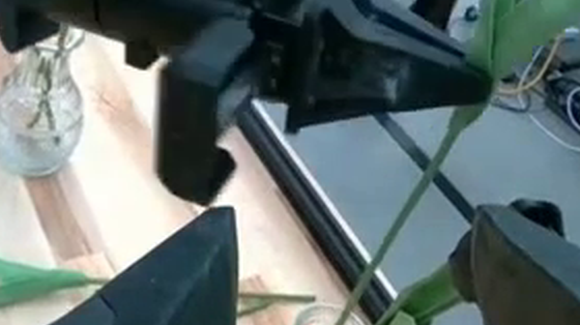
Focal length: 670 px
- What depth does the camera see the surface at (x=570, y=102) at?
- Its depth is about 118.9 in.
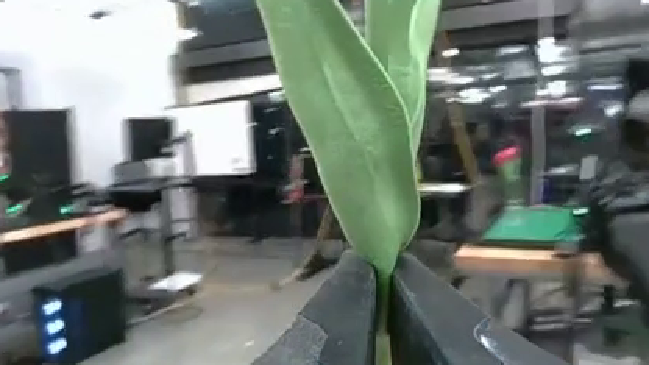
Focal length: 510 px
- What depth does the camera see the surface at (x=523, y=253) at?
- Its depth is about 65.8 in.
